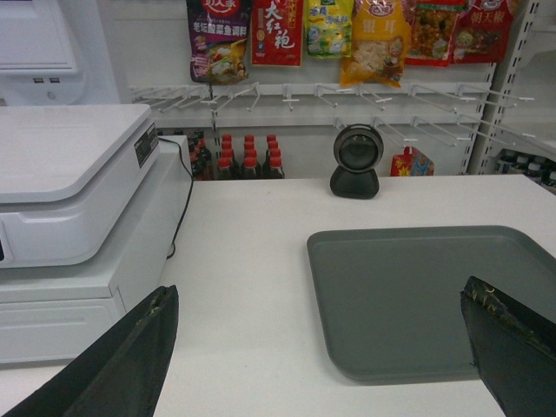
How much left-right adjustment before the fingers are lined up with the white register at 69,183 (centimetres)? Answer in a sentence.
Compared with the fingertips, the white register at 69,183 sits off to the side by 18.5 centimetres to the left.

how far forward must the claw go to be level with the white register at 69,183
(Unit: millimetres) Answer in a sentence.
Projected onto the approach axis, the distance from the fingertips to the white register at 69,183 comes to 184 millimetres.

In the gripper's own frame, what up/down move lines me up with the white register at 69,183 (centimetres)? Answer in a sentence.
The up/down move of the end effector in its own frame that lines it up with the white register at 69,183 is 5.2 centimetres down.

